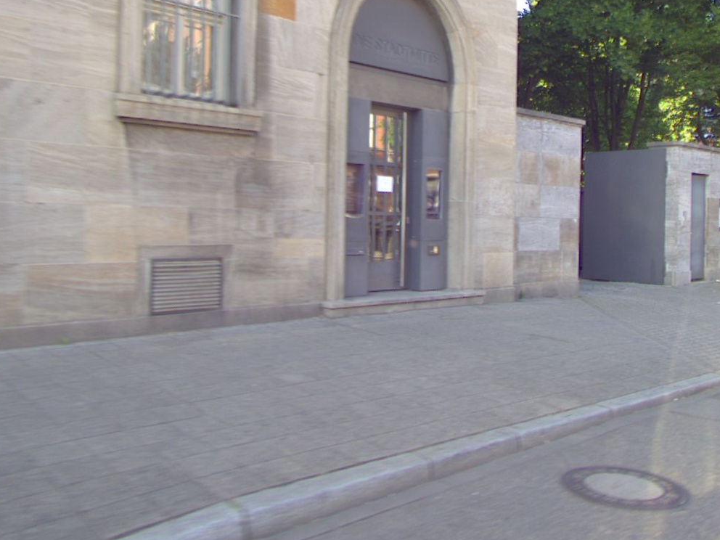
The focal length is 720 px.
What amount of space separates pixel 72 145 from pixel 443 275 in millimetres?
5770

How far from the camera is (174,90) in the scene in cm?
732

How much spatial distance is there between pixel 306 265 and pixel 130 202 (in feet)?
7.77

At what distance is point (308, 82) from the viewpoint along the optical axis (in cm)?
858

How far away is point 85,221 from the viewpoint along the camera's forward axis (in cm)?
688

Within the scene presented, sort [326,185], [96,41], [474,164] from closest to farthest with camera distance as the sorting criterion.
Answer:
[96,41] → [326,185] → [474,164]

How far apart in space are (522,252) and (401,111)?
3503 millimetres

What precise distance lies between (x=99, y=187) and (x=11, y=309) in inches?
53.0

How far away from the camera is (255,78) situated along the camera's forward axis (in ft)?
26.2

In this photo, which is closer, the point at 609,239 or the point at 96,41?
the point at 96,41

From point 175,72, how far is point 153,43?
1.21 feet

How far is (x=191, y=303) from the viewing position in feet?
25.4

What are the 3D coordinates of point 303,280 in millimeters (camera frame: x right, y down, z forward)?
(-694, 114, 8728)

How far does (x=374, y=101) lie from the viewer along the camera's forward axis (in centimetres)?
990

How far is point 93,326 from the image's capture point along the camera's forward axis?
7.00 metres

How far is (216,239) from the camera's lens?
7.90m

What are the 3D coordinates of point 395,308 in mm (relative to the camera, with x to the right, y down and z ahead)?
(469, 482, 9542)

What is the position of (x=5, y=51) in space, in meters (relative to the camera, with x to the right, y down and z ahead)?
(-3.18, -1.88, 6.27)

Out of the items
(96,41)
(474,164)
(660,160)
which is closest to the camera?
(96,41)

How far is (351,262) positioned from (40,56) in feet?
14.8

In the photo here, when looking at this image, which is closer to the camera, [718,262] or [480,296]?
[480,296]

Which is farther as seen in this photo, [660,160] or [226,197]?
[660,160]

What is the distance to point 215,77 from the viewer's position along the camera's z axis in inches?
317
